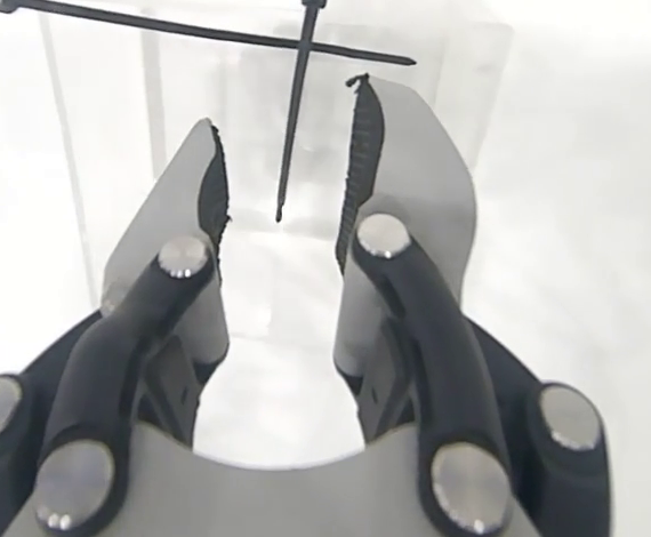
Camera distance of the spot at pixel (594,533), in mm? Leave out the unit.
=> 72
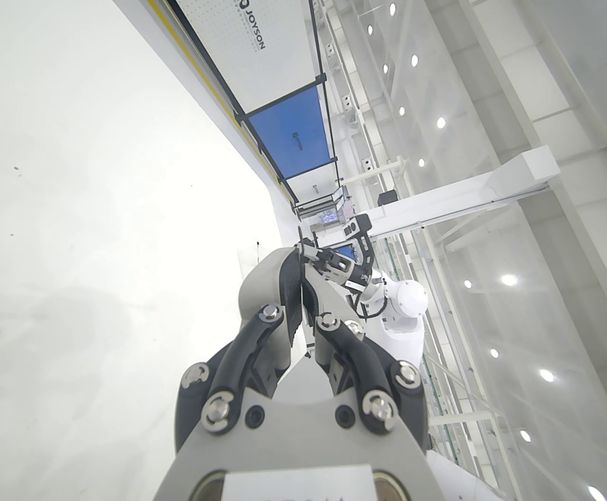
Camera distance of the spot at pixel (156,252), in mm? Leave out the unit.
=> 246
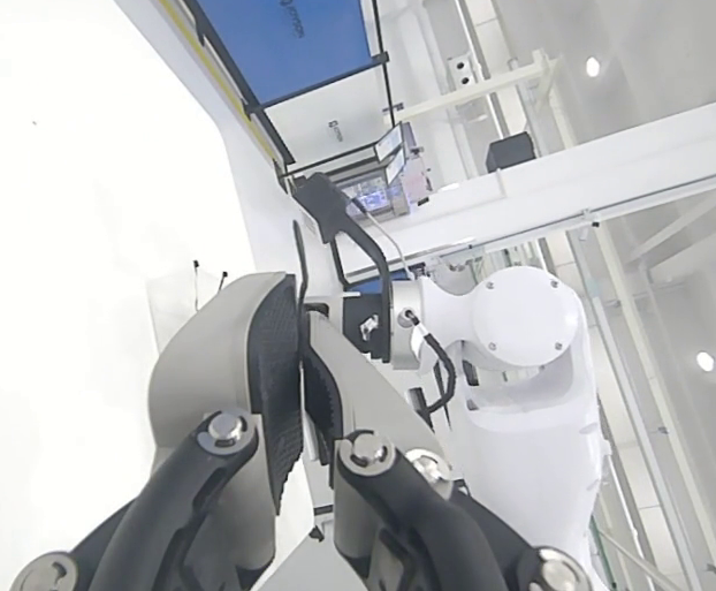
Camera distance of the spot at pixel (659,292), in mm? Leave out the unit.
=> 4405
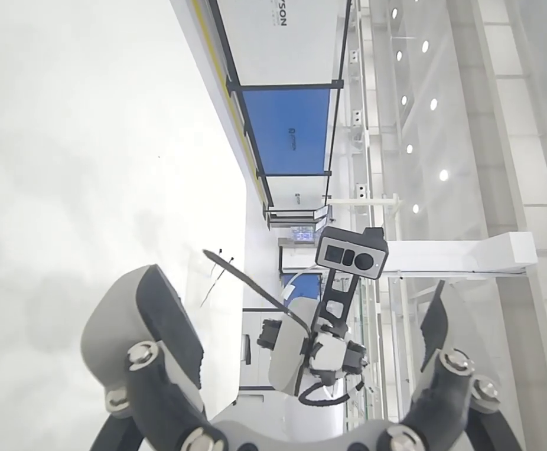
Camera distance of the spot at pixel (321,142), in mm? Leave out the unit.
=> 3100
